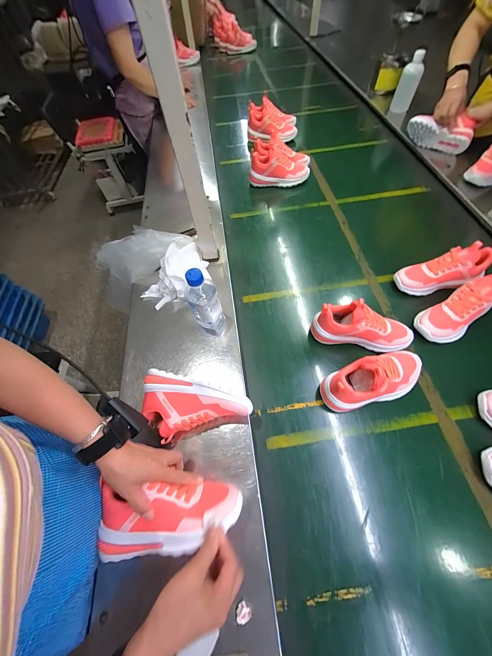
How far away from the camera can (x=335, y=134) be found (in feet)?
3.910

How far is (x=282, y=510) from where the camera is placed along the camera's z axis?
0.412 meters

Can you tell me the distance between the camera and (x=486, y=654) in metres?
0.325

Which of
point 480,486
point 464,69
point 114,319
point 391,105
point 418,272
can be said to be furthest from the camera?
point 114,319

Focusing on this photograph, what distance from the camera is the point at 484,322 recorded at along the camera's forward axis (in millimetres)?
561

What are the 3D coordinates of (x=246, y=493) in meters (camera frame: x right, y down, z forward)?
(0.001, 0.285, 0.408)

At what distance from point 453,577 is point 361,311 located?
443 mm

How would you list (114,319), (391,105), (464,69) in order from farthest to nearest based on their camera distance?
(114,319)
(391,105)
(464,69)

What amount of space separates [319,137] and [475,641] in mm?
1689

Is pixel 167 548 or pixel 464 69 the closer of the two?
pixel 167 548

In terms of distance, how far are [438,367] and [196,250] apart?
2.119ft

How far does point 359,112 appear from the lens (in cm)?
111.0

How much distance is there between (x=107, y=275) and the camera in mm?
1560

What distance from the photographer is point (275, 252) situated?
0.700 m

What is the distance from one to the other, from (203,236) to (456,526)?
0.754 m

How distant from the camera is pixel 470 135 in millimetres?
782

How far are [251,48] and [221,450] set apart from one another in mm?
2383

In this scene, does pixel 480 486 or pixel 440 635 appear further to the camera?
pixel 480 486

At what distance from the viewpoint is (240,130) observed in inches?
43.90

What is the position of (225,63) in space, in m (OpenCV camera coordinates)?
(-0.139, -1.827, 1.631)

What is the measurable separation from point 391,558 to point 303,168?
104.3cm

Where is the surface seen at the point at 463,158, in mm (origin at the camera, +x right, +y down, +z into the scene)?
(770, -603, 838)

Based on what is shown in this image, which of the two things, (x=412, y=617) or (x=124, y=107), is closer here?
(x=412, y=617)
